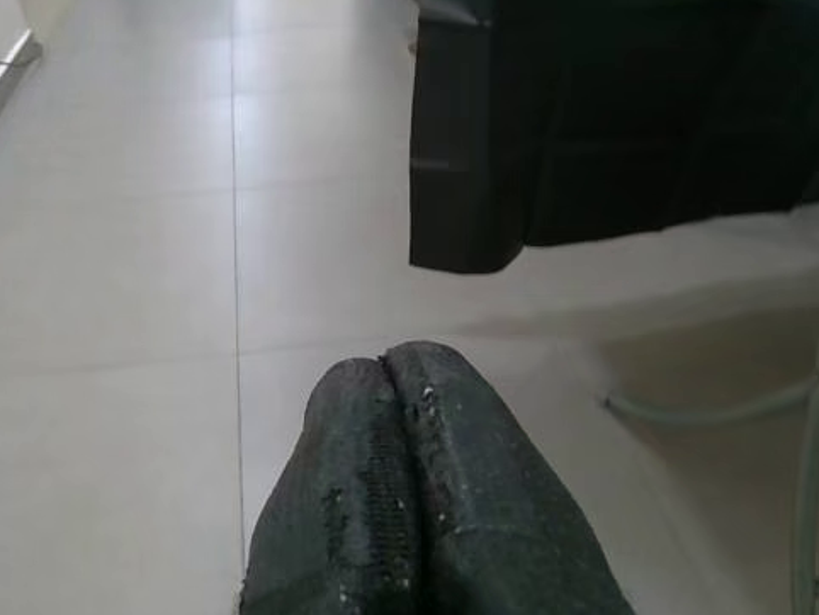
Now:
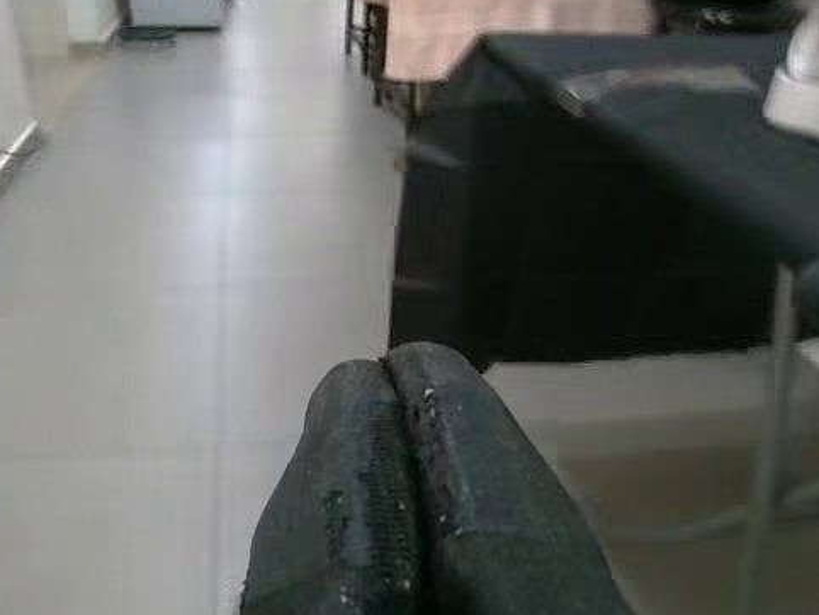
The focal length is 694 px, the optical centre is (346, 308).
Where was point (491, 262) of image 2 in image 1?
[519, 134]
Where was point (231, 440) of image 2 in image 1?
[251, 345]
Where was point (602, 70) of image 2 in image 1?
out of view
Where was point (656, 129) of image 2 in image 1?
out of view
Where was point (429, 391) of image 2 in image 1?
on the gripper
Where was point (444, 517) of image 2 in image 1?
on the gripper
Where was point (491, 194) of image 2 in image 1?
[517, 54]
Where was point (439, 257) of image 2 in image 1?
[460, 132]
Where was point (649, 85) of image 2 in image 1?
out of view
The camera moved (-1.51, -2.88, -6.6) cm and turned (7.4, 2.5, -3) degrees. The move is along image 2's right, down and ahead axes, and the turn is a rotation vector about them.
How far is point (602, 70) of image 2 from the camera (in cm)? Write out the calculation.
Match in image 1: out of view, so can't triangulate
Depth ~ 62.4 cm
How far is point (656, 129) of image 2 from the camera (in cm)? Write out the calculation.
Match in image 1: out of view, so can't triangulate
Depth ~ 51.5 cm
